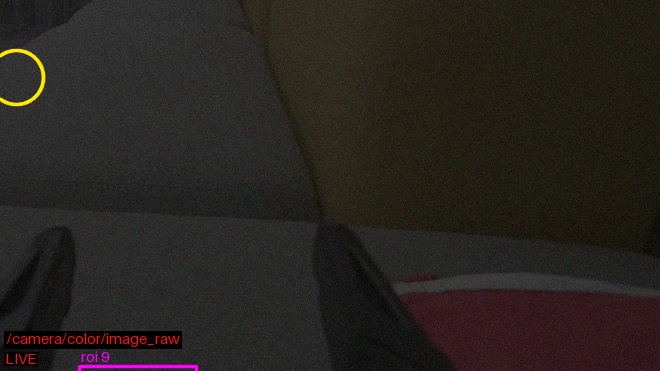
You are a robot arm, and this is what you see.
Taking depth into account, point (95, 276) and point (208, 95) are 53 centimeters apart.
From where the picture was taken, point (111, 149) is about 64 centimeters away.
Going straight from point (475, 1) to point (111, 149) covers 39 centimeters.
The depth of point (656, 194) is 65 centimeters.
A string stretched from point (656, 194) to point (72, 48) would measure 91 centimeters.
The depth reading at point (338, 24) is 72 centimeters.
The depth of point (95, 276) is 35 centimeters.
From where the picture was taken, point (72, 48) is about 104 centimeters away.
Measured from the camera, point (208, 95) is 84 centimeters away.
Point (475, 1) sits 55 centimeters from the camera.
